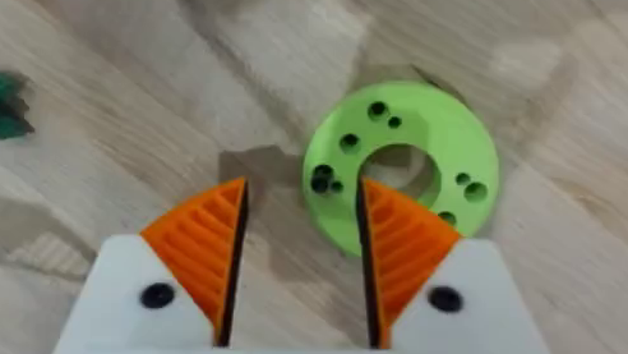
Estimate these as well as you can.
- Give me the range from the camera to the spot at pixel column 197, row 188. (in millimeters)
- 250 millimeters
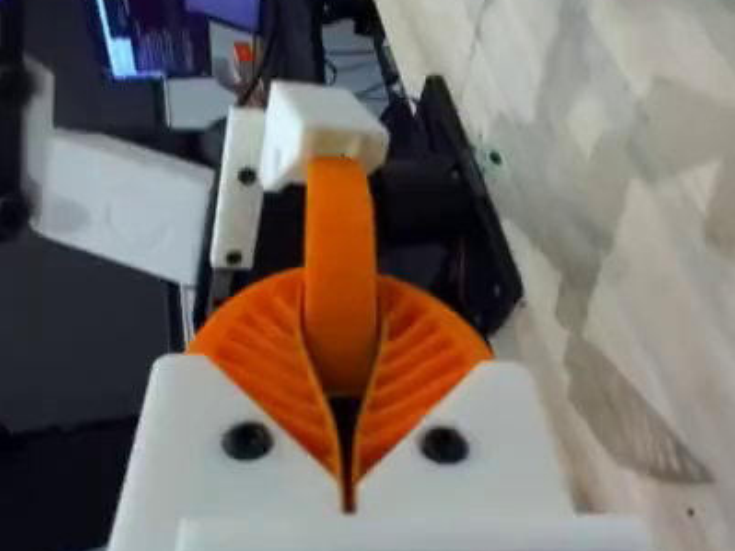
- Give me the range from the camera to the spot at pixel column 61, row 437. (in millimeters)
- 1497 millimeters
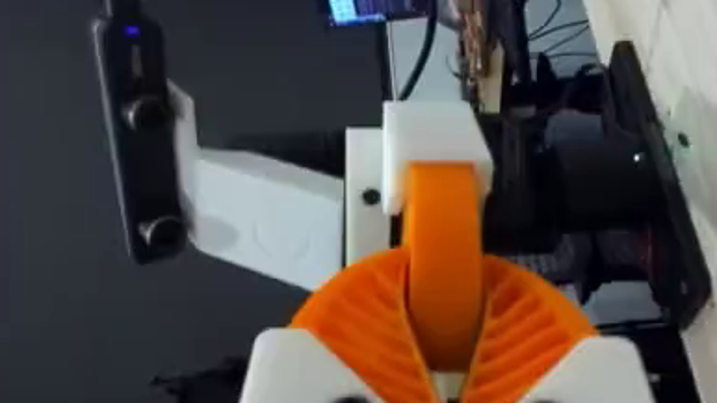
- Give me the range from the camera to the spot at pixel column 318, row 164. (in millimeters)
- 354 millimeters
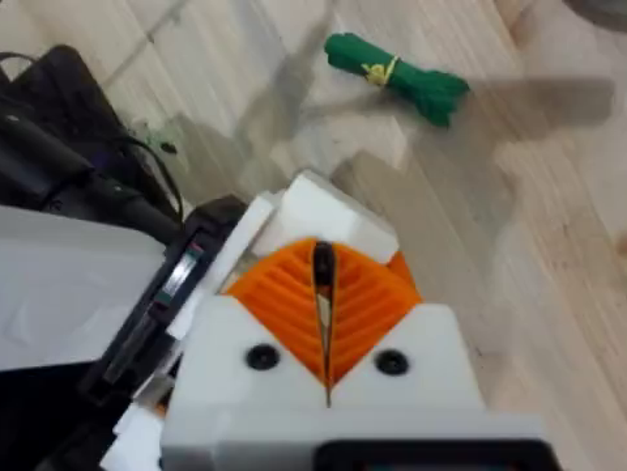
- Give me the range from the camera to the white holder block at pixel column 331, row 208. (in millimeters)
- 194 millimeters
